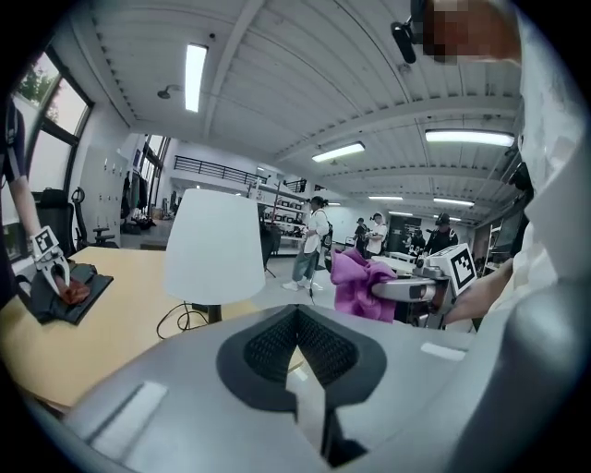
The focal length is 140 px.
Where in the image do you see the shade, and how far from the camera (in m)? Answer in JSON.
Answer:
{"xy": [213, 249], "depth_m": 0.189}

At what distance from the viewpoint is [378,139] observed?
2053mm

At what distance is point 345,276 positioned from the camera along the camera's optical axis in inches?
7.84

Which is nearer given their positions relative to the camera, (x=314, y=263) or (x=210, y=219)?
(x=210, y=219)

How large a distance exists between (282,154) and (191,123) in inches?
89.26

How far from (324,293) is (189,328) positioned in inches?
87.64

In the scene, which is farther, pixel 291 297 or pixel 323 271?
pixel 323 271

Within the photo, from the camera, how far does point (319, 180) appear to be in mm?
4447

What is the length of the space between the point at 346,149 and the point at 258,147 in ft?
7.552

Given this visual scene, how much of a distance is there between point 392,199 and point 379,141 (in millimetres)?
2578

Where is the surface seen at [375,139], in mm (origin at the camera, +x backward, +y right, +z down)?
(-2084, 1535, -1824)

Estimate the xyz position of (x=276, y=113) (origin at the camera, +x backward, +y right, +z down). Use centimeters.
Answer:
(-189.6, -28.9, -210.3)

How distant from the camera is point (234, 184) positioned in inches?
199.97

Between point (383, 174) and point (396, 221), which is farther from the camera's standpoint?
point (396, 221)

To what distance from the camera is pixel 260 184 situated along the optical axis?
120.47 inches

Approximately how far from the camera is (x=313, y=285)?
98.19 inches

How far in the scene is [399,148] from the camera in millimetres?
2062

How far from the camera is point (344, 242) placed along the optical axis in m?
4.725
